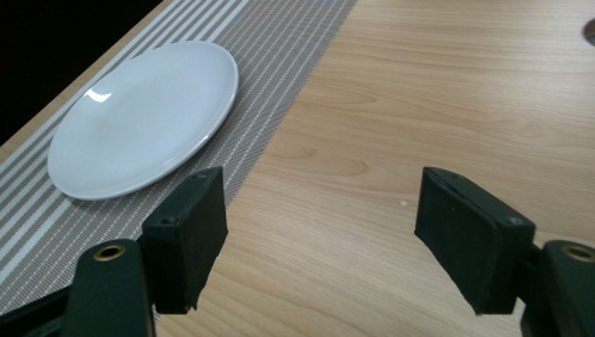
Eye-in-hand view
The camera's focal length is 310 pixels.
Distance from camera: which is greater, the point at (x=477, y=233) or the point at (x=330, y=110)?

point at (x=330, y=110)

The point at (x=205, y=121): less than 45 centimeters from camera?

yes

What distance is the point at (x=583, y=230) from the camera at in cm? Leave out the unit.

15.5

